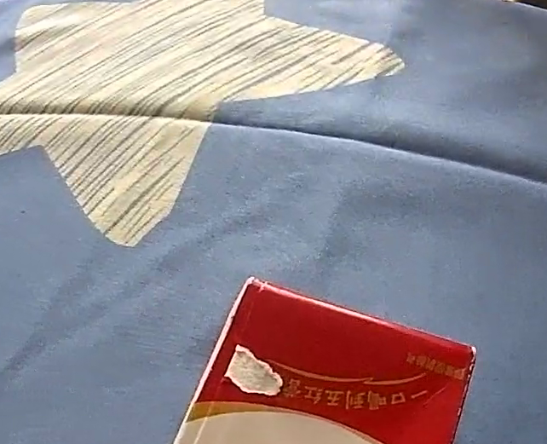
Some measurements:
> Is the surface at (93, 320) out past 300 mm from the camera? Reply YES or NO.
NO
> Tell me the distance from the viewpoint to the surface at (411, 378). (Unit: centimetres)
About 9.7 cm from the camera.
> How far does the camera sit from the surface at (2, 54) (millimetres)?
About 266 mm.
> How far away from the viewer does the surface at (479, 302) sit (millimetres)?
Approximately 146 mm.
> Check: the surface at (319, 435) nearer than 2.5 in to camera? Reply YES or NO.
NO
